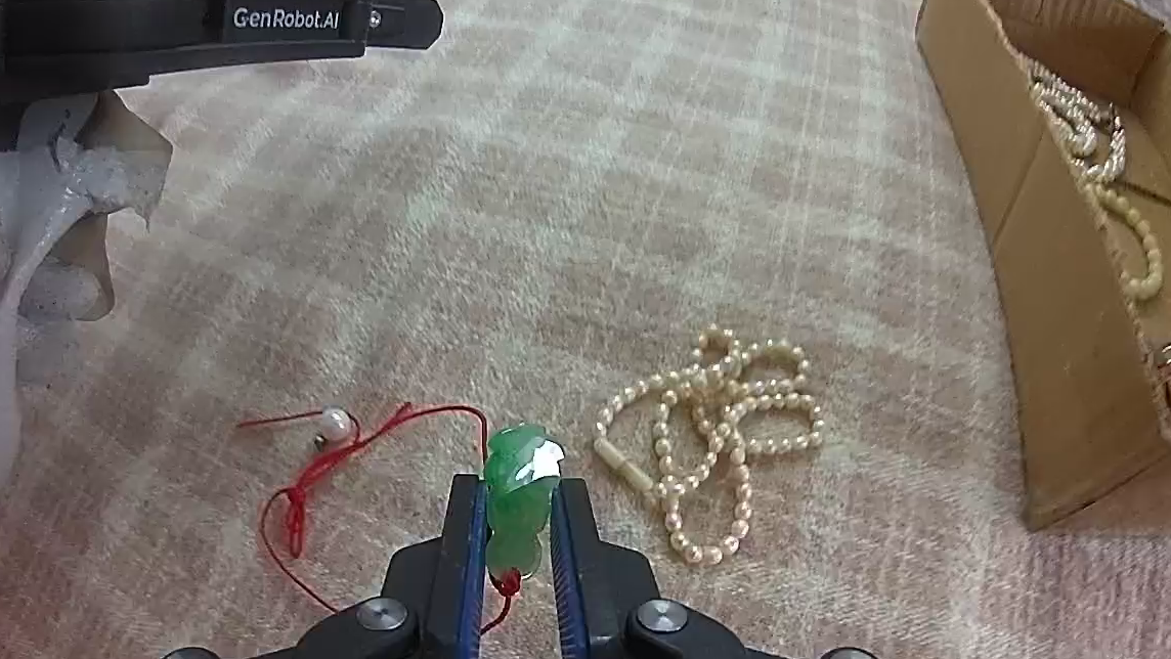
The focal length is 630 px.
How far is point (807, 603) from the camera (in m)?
0.130
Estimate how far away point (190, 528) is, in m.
0.158
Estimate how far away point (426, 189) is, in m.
0.212
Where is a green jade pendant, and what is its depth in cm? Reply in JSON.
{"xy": [522, 459], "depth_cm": 11.6}
